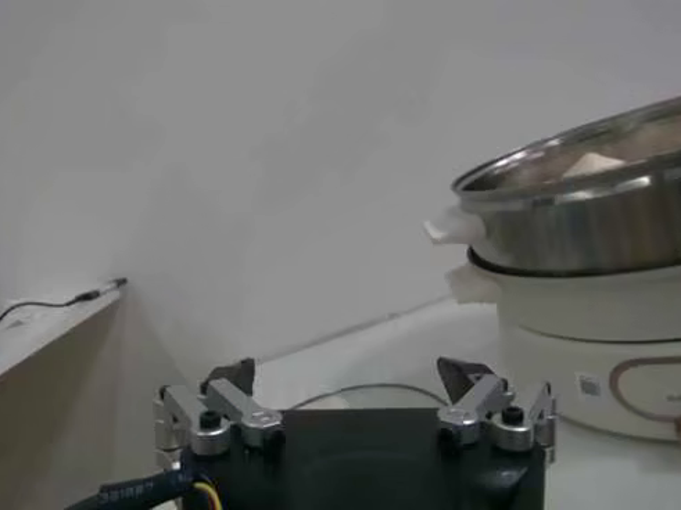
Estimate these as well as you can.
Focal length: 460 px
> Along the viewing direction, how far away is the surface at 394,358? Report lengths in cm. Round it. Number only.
64
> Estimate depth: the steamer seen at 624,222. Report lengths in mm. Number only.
296
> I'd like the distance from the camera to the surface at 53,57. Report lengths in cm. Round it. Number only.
68
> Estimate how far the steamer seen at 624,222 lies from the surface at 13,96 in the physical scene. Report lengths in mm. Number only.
825
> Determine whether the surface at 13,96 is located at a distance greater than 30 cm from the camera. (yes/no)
Yes.
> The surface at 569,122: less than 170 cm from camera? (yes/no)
Yes.
